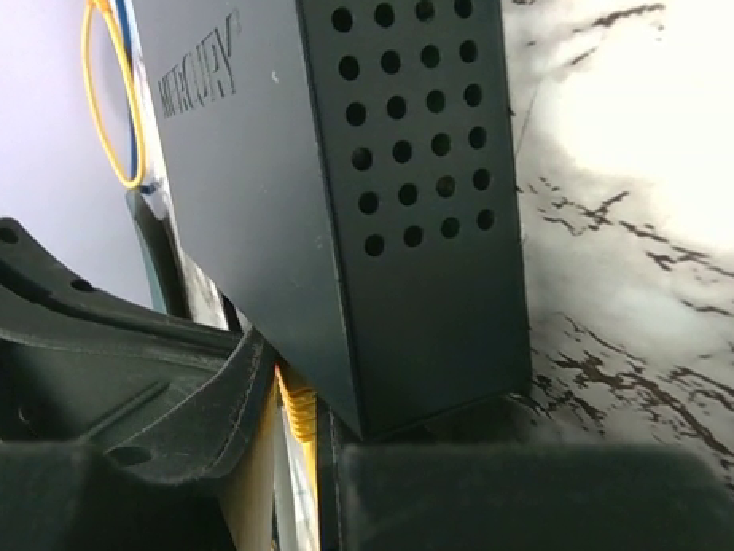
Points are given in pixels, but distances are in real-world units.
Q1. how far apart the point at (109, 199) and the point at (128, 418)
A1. around 52.7 cm

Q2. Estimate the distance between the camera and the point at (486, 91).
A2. around 7.4 cm

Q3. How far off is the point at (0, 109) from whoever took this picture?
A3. around 58.9 cm

